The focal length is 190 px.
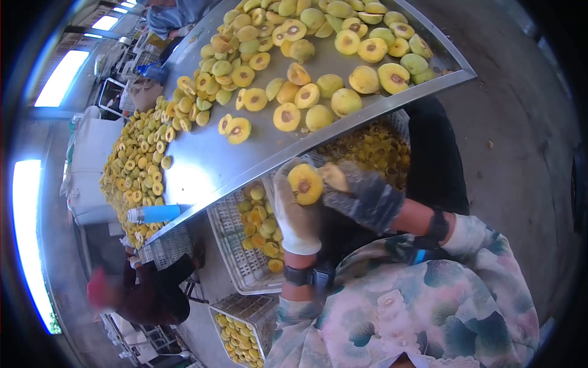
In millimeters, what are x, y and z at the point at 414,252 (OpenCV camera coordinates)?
(180, 98, 245)

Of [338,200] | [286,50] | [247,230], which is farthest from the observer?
[247,230]

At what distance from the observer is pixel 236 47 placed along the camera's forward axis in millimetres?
415

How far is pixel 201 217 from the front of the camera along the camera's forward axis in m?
1.071

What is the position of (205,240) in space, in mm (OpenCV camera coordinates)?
(-623, 331, 1095)

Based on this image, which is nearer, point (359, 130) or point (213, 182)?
point (213, 182)

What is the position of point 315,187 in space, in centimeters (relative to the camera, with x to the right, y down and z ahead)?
(2.5, -0.4, 32.1)

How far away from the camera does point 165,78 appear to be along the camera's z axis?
30.28 inches

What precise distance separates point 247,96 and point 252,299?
1030mm

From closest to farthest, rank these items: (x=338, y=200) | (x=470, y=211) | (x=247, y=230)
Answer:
(x=338, y=200), (x=470, y=211), (x=247, y=230)

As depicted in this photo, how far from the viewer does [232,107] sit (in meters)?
0.542

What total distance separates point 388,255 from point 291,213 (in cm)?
19.9

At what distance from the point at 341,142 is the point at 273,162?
1.438ft

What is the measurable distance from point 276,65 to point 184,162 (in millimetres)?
504

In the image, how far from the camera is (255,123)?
1.575 feet

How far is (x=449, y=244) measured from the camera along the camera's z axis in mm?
210

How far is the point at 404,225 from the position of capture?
0.227m

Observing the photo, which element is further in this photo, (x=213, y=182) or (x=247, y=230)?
(x=247, y=230)

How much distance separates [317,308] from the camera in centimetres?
31.0

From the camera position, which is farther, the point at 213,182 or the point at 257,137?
the point at 213,182

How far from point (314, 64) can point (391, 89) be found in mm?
226

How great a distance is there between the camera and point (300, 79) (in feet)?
1.223

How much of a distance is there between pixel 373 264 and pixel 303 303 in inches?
6.03
